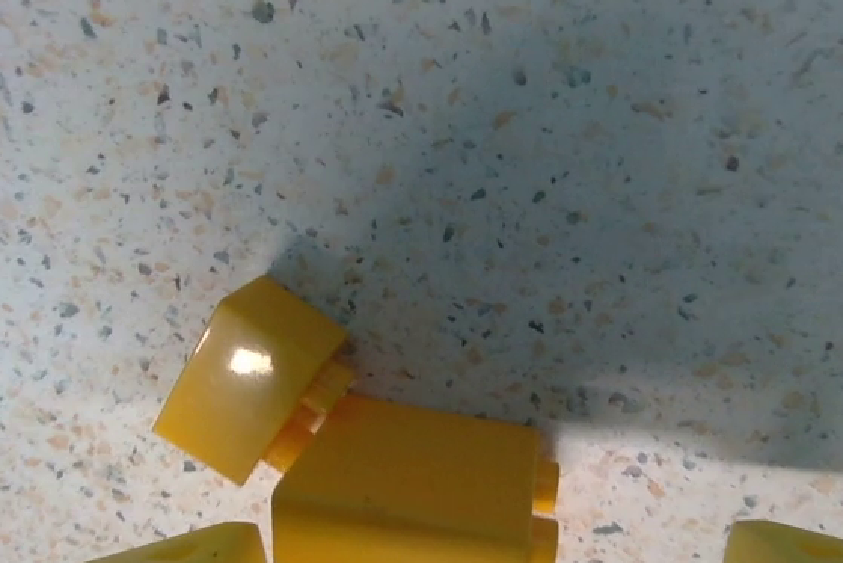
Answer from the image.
> which side of the image does the smaller yellow lego at (240,381) need to move toward to line up with the gripper?
Right
> quick one: does the smaller yellow lego at (240,381) move right or left to get to the larger yellow lego at (410,516)?
Right
> Relative to the photo, should the larger yellow lego at (410,516) be pushed down or up so it arrives at the smaller yellow lego at (240,381)?
Up
